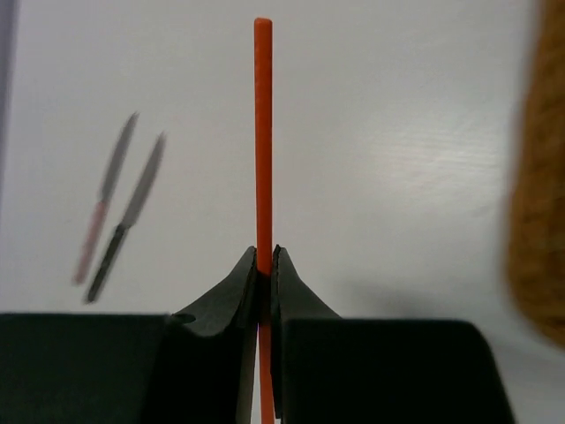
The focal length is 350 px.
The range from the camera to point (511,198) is 205 mm.
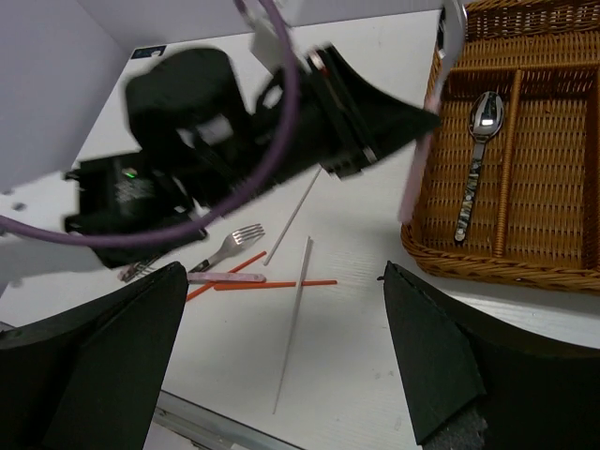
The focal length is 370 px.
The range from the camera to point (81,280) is 664 mm.
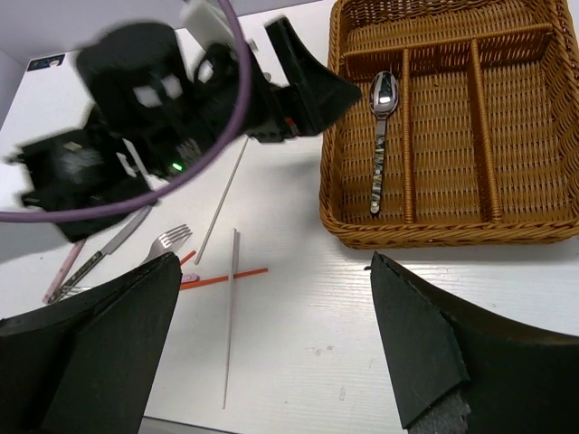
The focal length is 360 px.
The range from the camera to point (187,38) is 704 mm.
